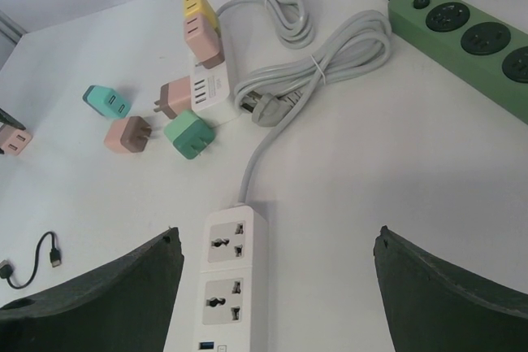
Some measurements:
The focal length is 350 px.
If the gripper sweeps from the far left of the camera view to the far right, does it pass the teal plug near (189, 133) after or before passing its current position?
Before
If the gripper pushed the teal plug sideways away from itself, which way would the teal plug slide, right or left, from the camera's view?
Left
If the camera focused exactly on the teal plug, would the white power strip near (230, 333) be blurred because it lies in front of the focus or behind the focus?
In front of the focus
